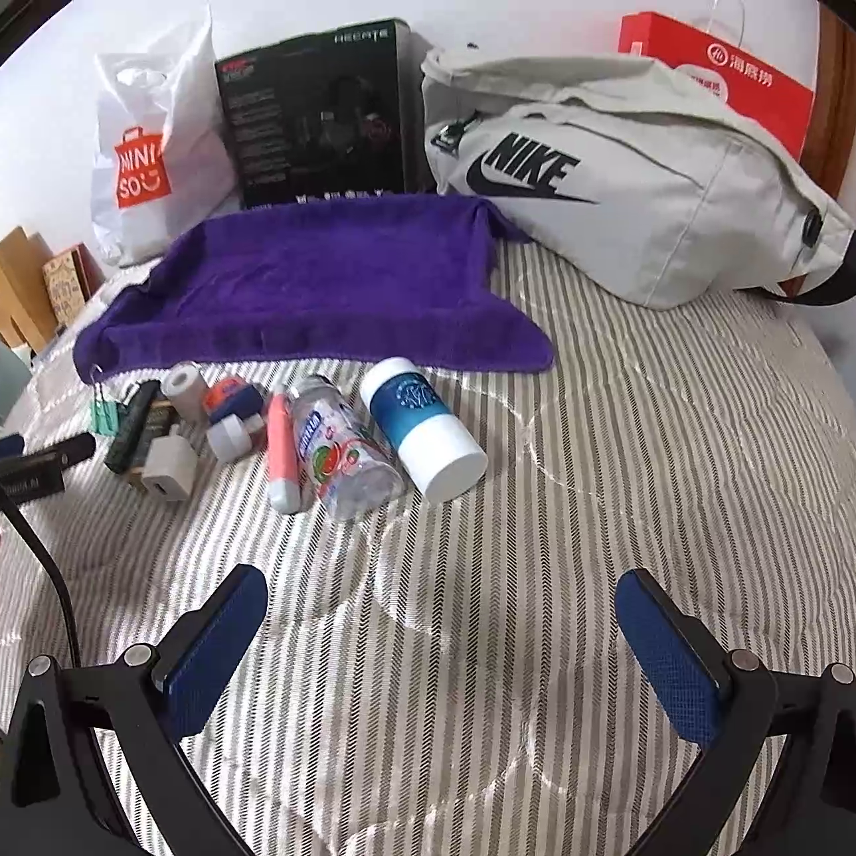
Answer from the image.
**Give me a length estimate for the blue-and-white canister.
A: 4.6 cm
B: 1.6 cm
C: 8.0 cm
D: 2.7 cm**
C

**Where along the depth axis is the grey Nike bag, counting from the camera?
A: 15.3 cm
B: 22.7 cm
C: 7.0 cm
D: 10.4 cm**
B

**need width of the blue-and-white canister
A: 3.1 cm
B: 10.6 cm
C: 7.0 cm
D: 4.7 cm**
A

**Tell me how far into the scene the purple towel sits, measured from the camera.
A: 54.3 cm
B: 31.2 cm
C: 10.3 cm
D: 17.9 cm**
B

